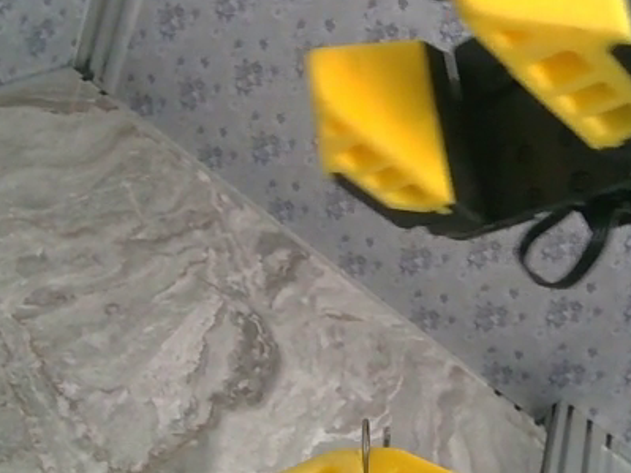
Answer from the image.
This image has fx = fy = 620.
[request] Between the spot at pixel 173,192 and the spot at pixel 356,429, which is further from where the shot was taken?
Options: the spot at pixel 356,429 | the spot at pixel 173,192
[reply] the spot at pixel 173,192
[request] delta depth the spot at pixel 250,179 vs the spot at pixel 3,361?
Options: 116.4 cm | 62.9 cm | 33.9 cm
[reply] 33.9 cm
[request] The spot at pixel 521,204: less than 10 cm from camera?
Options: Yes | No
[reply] No
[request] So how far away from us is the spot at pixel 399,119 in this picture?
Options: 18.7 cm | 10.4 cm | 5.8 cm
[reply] 18.7 cm
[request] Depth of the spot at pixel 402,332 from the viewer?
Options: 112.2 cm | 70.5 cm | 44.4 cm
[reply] 70.5 cm
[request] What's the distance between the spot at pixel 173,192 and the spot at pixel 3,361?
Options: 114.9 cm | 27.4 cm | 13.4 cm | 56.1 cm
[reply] 27.4 cm
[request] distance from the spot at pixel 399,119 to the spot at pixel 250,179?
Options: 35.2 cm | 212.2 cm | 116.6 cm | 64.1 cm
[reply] 64.1 cm
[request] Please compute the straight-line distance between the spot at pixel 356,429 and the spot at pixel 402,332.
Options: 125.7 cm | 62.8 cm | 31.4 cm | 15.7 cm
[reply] 15.7 cm
